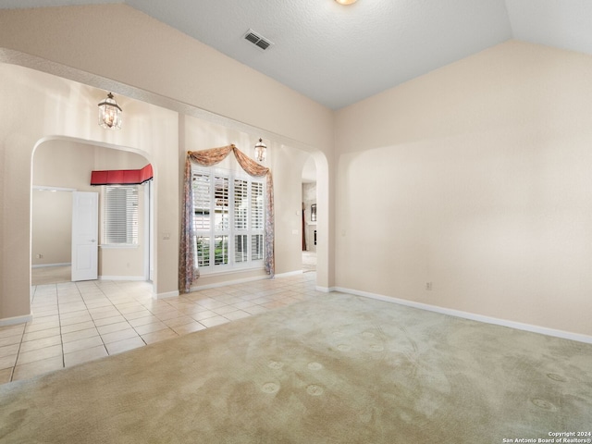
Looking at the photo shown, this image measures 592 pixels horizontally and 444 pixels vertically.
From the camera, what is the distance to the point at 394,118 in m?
4.29

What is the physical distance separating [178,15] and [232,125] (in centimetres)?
122

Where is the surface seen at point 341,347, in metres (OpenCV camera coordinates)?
(0.47, 1.29, 2.71)

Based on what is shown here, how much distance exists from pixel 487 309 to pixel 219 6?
468 cm

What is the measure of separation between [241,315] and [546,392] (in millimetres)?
3167

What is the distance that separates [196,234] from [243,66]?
327 cm

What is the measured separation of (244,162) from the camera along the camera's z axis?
6.05m

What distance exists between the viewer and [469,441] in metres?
1.51

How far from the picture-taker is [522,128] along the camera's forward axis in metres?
3.19

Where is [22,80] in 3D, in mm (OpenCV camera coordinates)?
(-3632, -1887, 3490)

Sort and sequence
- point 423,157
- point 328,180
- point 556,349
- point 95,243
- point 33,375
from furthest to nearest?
point 95,243 > point 328,180 > point 423,157 > point 556,349 > point 33,375

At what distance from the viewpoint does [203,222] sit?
18.0 ft

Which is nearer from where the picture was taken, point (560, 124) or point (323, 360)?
point (323, 360)

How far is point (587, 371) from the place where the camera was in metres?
2.26

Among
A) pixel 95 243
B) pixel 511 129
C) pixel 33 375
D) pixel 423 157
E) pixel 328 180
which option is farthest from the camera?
pixel 95 243

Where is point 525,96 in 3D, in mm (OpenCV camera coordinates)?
(2772, -1512, 3168)

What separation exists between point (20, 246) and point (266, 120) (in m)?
3.68

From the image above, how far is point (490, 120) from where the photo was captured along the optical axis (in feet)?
11.1

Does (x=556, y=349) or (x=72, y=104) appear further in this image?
(x=72, y=104)

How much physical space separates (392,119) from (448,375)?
365 cm

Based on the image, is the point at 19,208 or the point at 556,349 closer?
the point at 556,349

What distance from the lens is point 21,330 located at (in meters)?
3.20

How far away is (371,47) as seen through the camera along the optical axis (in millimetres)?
3270
